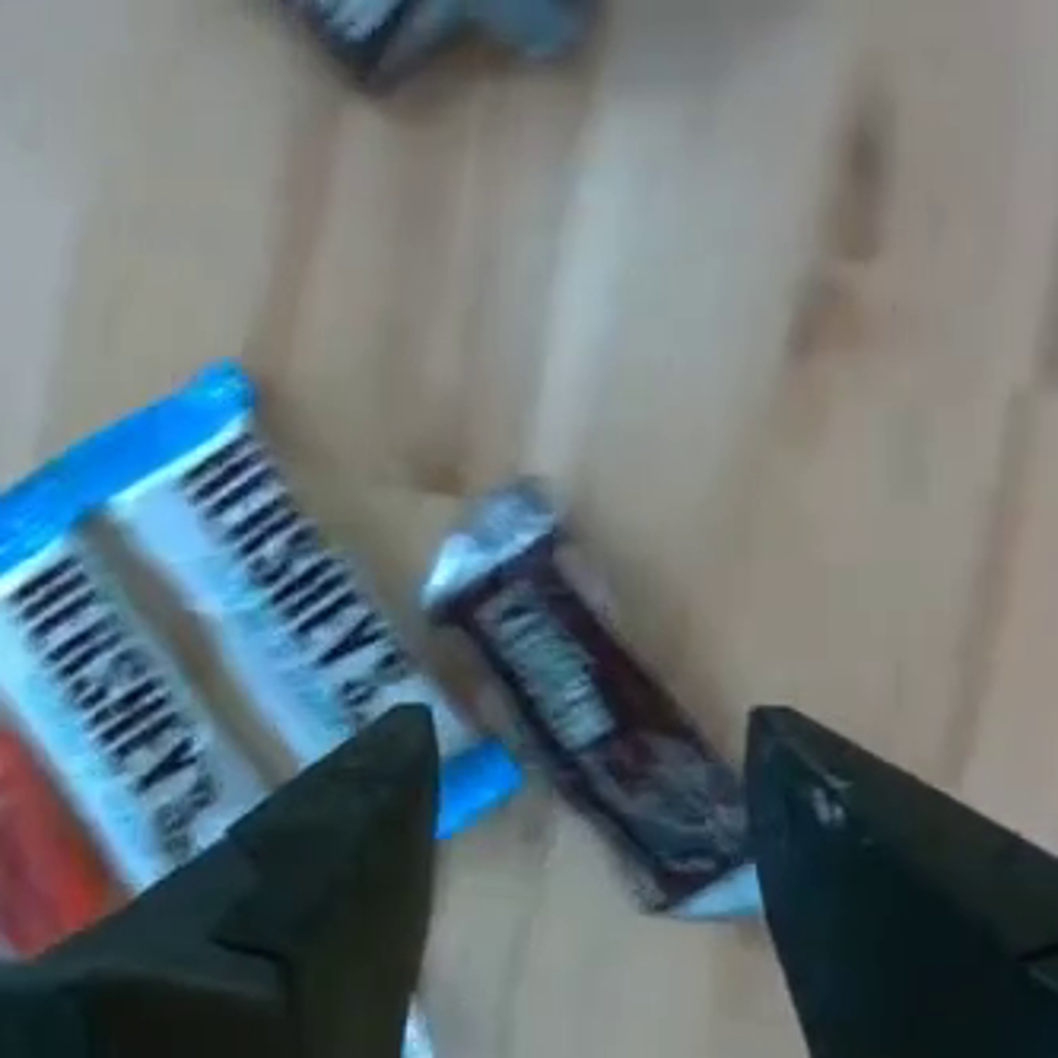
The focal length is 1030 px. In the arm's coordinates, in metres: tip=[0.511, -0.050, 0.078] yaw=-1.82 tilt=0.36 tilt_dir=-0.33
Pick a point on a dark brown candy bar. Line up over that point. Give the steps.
Dark brown candy bar: at (640, 773)
Where the gripper would land: (556, 695)
Offset right in the image ~ 0.015 m
Offset up in the image ~ -0.014 m
Image right, in the arm's axes = (cos(yaw), sin(yaw)) = (cos(-1.82), sin(-1.82)) = (-0.247, -0.969)
Image up, in the arm's axes = (-sin(yaw), cos(yaw)) = (0.969, -0.247)
Move = offset right * image right + offset up * image up = 0.015 * (-0.247, -0.969) + (-0.014) * (0.969, -0.247) = (-0.017, -0.011) m
New position = tip + move = (0.511, -0.050) + (-0.017, -0.011) = (0.494, -0.061) m
Distance to move = sqrt((-0.017)**2 + (-0.011)**2) = 0.02025 m
Already lined up (within 0.02 m)? 0.02025 >= 0.02, so no
